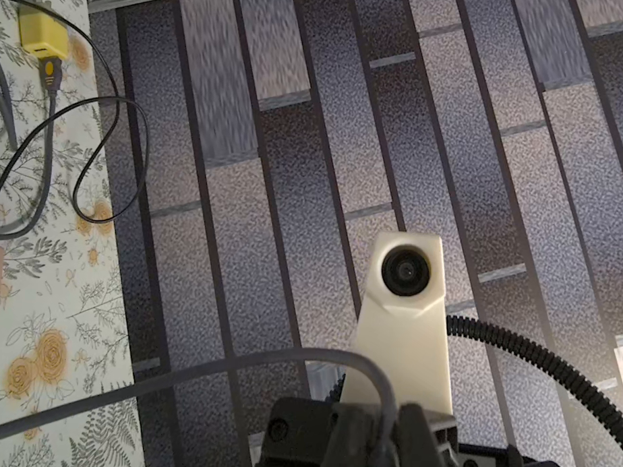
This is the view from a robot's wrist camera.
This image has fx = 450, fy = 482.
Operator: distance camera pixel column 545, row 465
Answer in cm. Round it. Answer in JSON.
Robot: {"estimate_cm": 19}
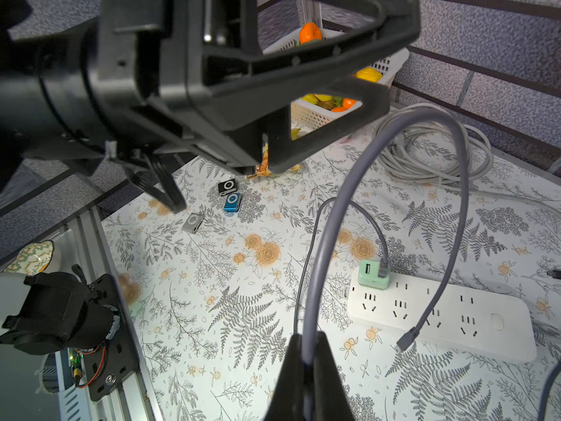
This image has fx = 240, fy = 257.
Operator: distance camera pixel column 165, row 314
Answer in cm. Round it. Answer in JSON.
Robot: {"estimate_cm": 44}
